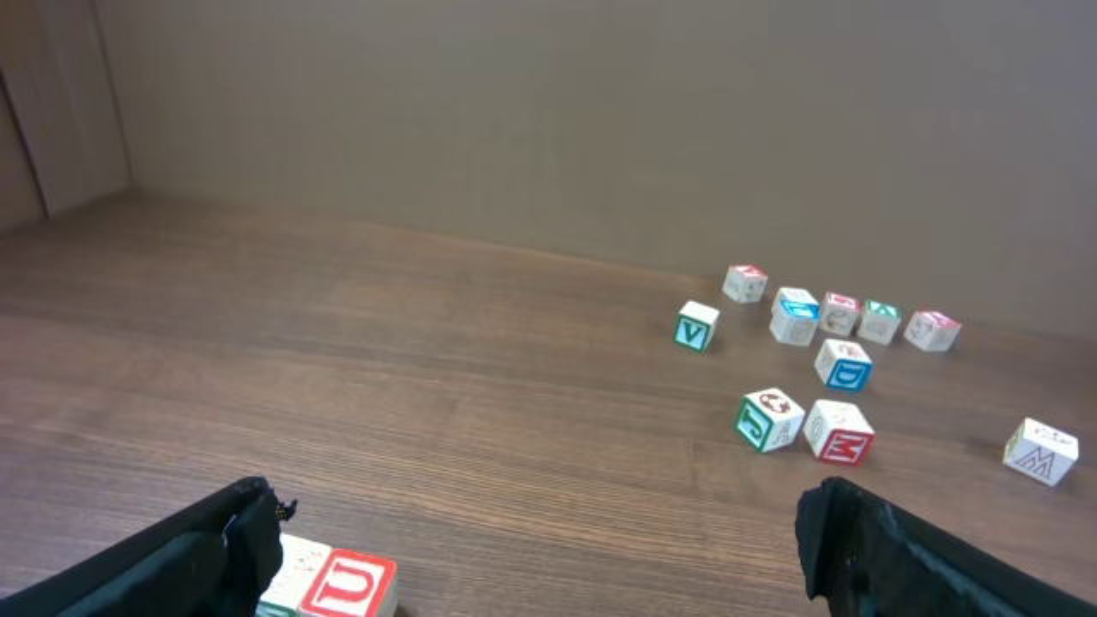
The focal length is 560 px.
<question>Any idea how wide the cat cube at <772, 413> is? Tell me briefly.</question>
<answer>roughly 4.5cm</answer>
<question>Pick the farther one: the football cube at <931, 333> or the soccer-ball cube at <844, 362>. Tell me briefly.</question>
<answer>the football cube</answer>
